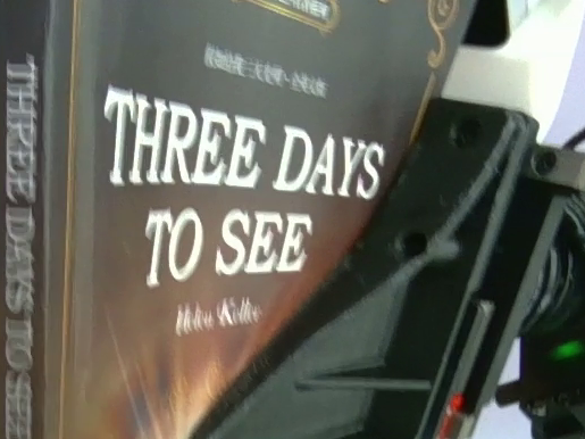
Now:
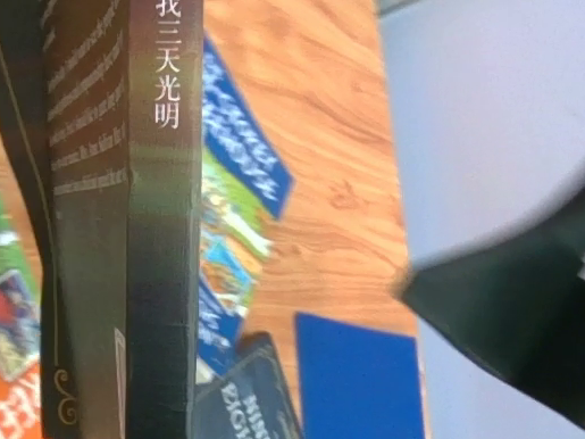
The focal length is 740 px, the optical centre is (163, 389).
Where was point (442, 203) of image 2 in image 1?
hidden
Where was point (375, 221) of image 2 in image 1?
hidden
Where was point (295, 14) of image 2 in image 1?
out of view
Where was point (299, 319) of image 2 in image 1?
hidden
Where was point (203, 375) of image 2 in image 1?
hidden
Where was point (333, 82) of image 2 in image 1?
out of view
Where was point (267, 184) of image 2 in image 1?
hidden
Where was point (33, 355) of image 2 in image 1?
out of view
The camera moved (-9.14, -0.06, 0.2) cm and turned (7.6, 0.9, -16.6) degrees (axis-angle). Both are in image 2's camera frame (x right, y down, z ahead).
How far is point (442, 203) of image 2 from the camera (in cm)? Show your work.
Match in image 1: hidden, so can't triangulate
Estimated depth ≈ 81.8 cm
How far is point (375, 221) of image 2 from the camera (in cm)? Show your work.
Match in image 1: hidden, so can't triangulate
Estimated depth ≈ 73.8 cm
